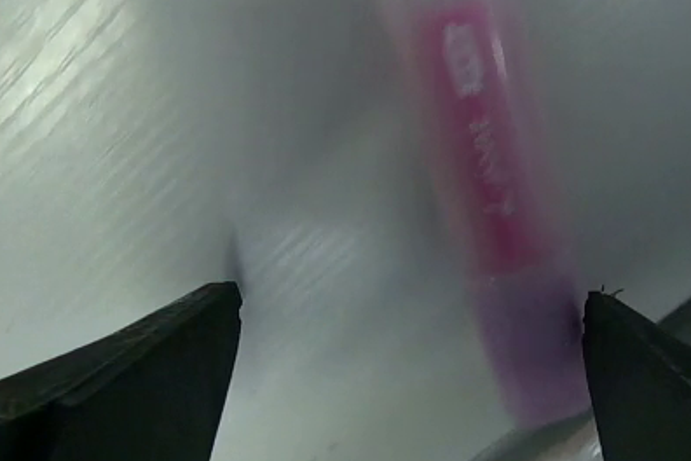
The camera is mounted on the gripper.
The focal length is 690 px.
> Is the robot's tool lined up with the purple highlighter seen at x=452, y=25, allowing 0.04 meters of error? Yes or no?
No
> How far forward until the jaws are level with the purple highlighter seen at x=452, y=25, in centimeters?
2.5 centimeters
